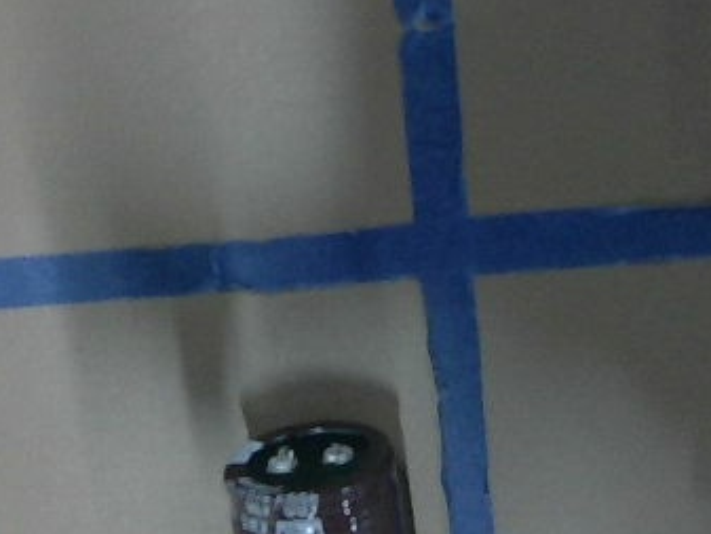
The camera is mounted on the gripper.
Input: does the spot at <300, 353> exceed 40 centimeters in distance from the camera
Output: No
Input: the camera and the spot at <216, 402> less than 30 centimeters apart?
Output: Yes
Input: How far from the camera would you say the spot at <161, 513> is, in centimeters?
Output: 19.7 centimeters
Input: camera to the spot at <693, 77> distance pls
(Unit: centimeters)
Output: 16.4 centimeters
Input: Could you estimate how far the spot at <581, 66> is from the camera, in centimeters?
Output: 16.5 centimeters
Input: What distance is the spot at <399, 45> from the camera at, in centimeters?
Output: 16.8 centimeters
